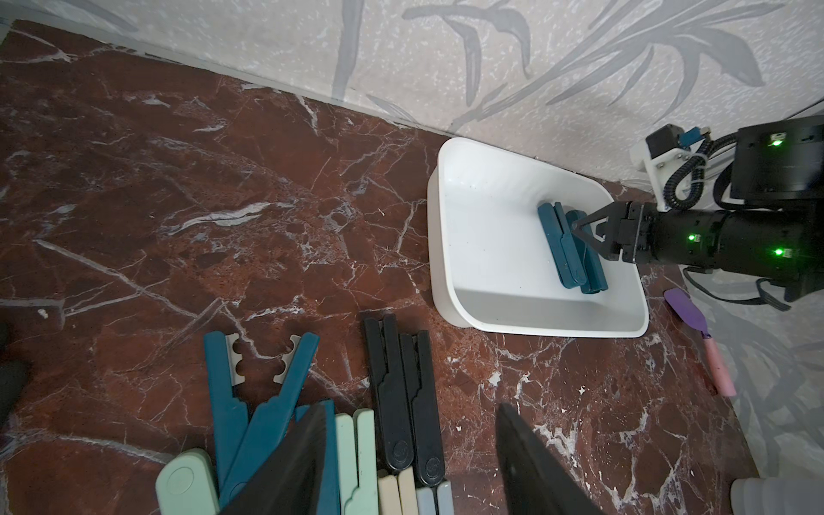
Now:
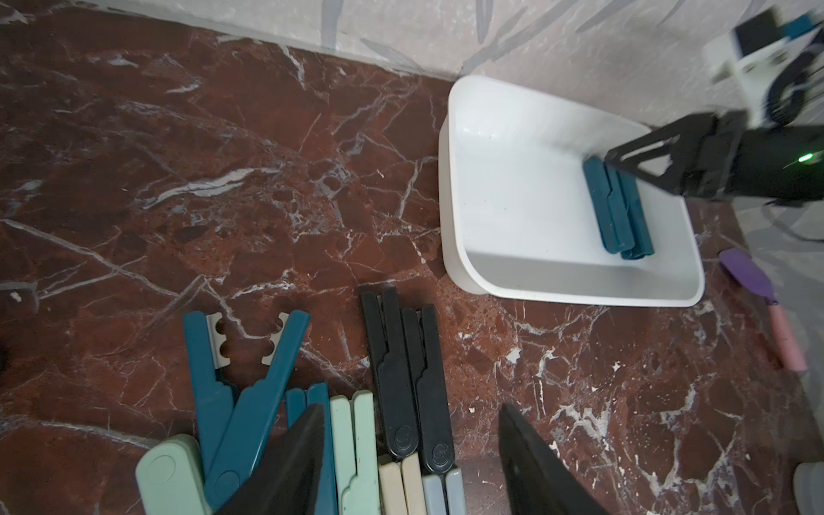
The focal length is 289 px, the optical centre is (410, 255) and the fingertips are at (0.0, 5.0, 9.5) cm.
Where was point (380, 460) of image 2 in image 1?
[379, 474]
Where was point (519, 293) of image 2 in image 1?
[498, 327]
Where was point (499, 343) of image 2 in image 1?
[482, 367]
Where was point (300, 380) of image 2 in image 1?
[306, 399]
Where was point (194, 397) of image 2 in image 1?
[211, 412]
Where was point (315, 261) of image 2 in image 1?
[322, 288]
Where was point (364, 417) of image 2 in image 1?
[365, 433]
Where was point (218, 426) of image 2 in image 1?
[233, 440]
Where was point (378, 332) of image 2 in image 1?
[379, 354]
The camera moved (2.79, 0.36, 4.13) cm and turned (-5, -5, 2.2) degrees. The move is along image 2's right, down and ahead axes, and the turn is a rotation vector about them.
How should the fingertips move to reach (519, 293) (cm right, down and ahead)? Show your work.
In image 1: (498, 327)
Lens distortion: small
With the camera's turn undone = (498, 327) rotated by (5, 5, -2.2) degrees = (527, 299)
Parallax in x = 527 - 519 = 8 px, too small to triangulate
Estimated depth ≈ 27.7 cm
Right of the camera ≈ 10.4 cm
Down from the camera ≈ 3.4 cm
Offset = (right, down, depth) - fingertips = (10.4, 3.4, 27.7) - (0.0, 5.0, 9.5) = (10.4, -1.6, 18.2) cm
Between the fingers? no
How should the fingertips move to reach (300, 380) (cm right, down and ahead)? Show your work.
In image 1: (306, 399)
Lens distortion: small
With the camera's turn undone = (306, 399) rotated by (5, 5, -2.2) degrees = (342, 369)
Parallax in x = 342 - 300 = 42 px
Pixels from centre = 342 - 410 = -68 px
Depth = (focal length * move right - pixels from centre * move ahead) / parallax = (289 * 2.79 - (-68) * 4.13) / 42 = (806.31 - (-280.84)) / 42 = 1087.15 / 42 = 25.9 cm
Right of the camera ≈ -9.9 cm
Down from the camera ≈ 10.5 cm
Offset = (right, down, depth) - fingertips = (-9.9, 10.5, 25.9) - (0.0, 5.0, 9.5) = (-9.9, 5.5, 16.4) cm
Between the fingers? no
